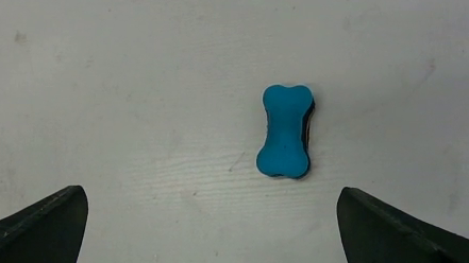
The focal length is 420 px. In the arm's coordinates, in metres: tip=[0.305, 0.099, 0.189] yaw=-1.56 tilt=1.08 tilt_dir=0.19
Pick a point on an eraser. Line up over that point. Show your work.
Eraser: pixel (285, 130)
Going straight down, the gripper lands at: (283, 202)
Offset right in the picture ≈ 0.007 m
Offset up in the picture ≈ 0.053 m
Picture right, in the arm's axes = (cos(yaw), sin(yaw)) = (cos(-1.56), sin(-1.56)) = (0.011, -1.000)
Picture up, in the arm's axes = (-sin(yaw), cos(yaw)) = (1.000, 0.011)
Move = offset right · picture right + offset up · picture up = 0.007 · (0.011, -1.000) + 0.053 · (1.000, 0.011) = (0.053, -0.006) m
New position = tip + move = (0.305, 0.099) + (0.053, -0.006) = (0.358, 0.093) m
Length of the move = √(0.053² + (-0.006)²) = 0.053 m
Lined up to begin with (within 0.02 m)? 0.053 ≥ 0.02, so no
